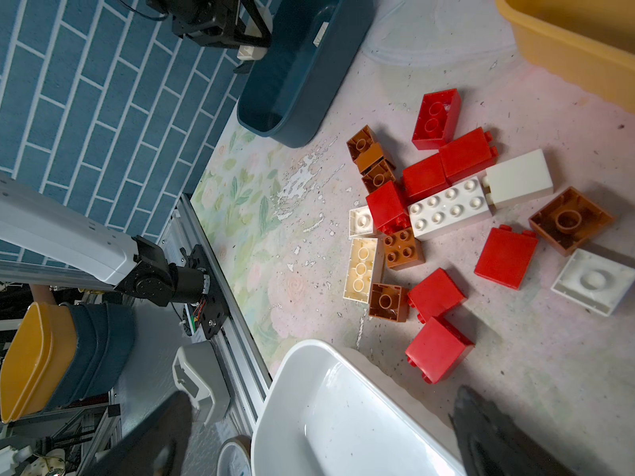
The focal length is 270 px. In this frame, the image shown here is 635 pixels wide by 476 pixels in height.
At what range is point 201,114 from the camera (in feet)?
2.100

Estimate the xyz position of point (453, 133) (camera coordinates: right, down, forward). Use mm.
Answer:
(137, -98, 276)

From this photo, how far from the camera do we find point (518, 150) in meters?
0.237

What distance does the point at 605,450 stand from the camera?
16.8cm

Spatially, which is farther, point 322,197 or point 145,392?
point 145,392

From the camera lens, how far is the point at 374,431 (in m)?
0.256

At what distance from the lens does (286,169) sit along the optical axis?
44.4 centimetres

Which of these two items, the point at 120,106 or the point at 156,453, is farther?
the point at 120,106

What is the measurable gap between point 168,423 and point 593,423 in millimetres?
251

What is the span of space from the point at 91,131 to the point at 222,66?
0.302 m

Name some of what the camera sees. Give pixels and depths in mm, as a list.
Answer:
- red brick (504, 256): 212 mm
- lone white brick (593, 280): 181 mm

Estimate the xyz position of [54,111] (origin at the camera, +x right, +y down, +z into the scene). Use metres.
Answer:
(-0.499, -0.224, 0.505)

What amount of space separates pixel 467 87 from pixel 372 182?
0.127 m

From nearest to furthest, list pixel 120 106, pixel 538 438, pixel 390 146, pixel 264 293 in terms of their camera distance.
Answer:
pixel 538 438 → pixel 390 146 → pixel 264 293 → pixel 120 106

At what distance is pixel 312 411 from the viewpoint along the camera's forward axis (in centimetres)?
30.2

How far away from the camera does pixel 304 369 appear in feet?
0.915

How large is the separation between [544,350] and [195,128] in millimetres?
724

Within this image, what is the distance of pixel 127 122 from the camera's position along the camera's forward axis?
0.574 meters
